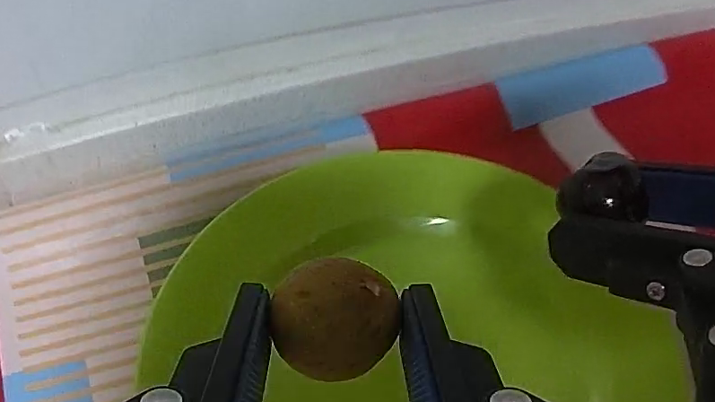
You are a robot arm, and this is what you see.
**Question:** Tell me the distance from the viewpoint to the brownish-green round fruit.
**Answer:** 11 cm

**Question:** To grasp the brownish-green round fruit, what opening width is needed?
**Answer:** 3 cm

